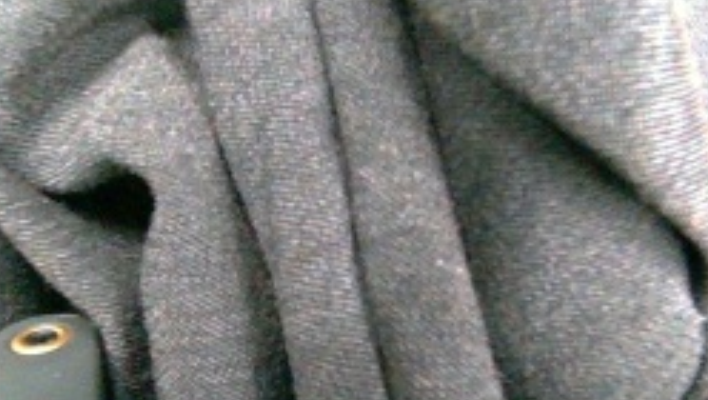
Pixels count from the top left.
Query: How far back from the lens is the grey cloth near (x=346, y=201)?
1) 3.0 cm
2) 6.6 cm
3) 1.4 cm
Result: 2
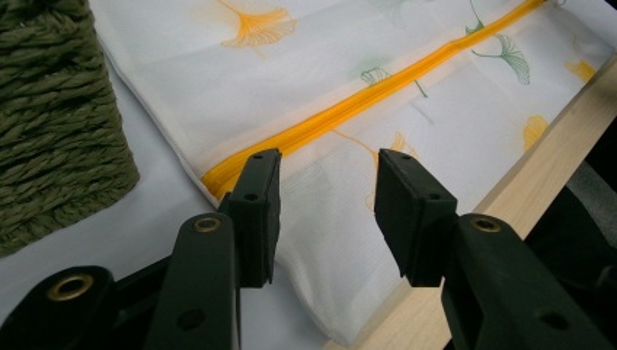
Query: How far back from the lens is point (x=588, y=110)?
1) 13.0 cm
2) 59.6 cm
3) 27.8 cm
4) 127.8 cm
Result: 3
